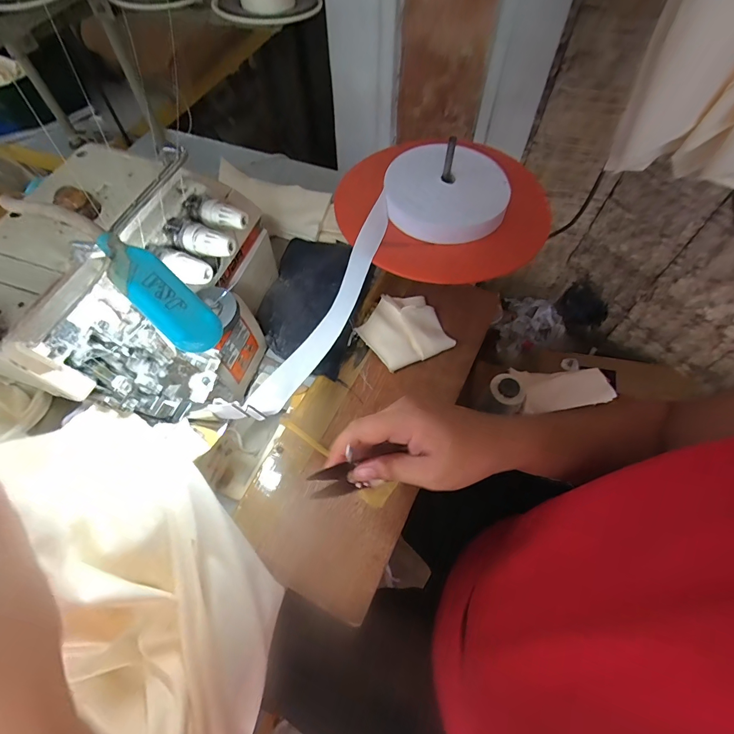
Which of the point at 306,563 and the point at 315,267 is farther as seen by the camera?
the point at 315,267

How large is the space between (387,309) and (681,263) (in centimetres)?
73.0

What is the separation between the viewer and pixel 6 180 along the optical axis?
42.14 inches

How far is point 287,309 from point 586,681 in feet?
1.302

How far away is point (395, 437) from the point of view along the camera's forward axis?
11.50 inches

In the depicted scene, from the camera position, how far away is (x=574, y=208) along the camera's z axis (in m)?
0.917

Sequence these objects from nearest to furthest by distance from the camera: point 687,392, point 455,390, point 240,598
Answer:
1. point 240,598
2. point 455,390
3. point 687,392

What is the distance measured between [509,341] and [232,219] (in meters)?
0.989

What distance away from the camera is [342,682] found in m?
0.465

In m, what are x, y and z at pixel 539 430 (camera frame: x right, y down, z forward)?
(0.146, 0.054, 0.328)

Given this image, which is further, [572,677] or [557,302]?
[557,302]

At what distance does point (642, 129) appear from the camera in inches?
15.26

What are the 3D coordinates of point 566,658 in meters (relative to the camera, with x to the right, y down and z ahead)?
(0.119, 0.173, 0.231)

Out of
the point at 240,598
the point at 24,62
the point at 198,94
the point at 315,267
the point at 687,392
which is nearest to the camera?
the point at 240,598

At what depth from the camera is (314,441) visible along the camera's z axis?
0.400 m

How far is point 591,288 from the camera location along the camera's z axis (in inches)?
39.99

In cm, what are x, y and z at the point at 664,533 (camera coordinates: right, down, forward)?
(17.3, 9.7, 22.5)

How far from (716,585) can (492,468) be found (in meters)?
0.139

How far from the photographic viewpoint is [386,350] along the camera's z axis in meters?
0.444

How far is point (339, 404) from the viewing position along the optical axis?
0.420 meters

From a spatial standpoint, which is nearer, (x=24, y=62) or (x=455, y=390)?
(x=455, y=390)

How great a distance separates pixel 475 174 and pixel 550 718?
0.458 meters

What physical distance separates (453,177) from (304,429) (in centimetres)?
31.4
